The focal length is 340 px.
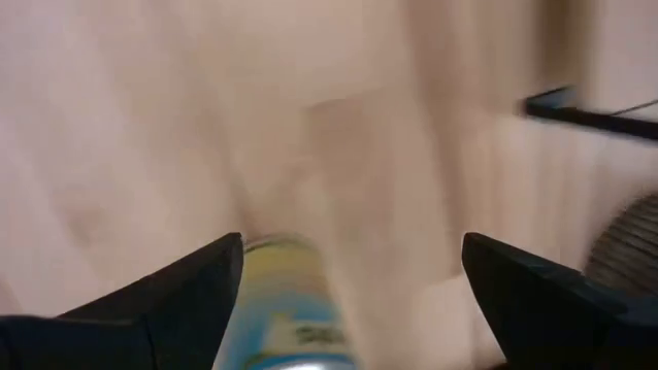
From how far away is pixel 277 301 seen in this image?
14.7 cm

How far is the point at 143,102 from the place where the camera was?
0.164 m

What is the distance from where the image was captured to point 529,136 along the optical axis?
0.735 feet

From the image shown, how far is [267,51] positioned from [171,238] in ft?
0.384

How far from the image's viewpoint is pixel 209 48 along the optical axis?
163 mm

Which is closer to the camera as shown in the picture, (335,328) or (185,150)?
(335,328)

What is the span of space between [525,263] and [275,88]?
0.462 ft

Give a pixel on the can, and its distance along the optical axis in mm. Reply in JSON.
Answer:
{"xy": [280, 299], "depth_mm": 149}

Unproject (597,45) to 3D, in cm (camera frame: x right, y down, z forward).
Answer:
(17.1, -8.9, 21.3)

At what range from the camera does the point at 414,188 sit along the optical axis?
0.216 m

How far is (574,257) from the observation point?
0.275 m

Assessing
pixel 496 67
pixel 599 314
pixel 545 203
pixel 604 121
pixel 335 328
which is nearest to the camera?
pixel 599 314

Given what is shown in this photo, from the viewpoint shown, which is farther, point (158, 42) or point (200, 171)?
point (200, 171)

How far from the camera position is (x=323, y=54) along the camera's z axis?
0.578ft

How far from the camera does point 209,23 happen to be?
0.523 feet

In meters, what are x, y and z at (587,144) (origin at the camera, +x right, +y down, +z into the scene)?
(0.185, -0.029, 0.238)

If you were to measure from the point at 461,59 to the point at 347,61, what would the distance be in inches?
2.73

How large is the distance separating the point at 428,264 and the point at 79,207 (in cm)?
21.8
